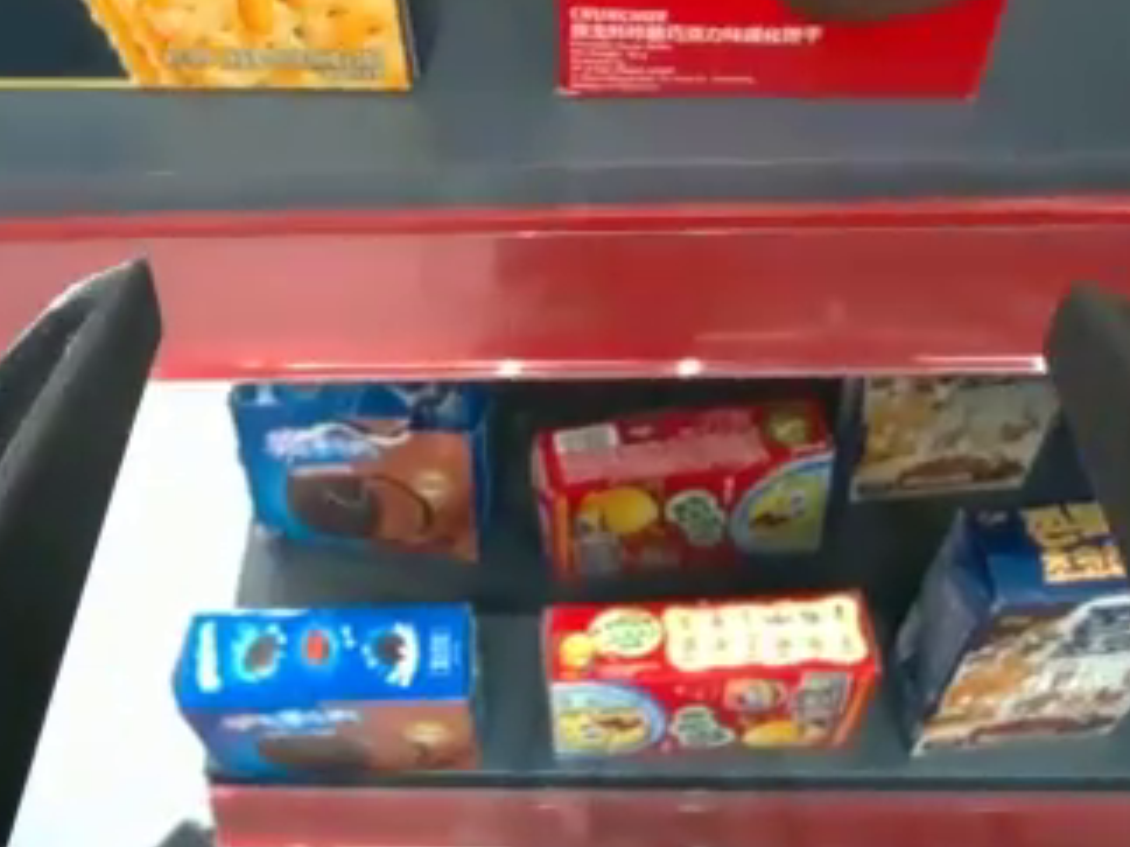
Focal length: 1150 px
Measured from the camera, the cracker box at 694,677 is 52.0 centimeters away.
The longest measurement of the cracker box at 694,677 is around 14.8 centimeters.
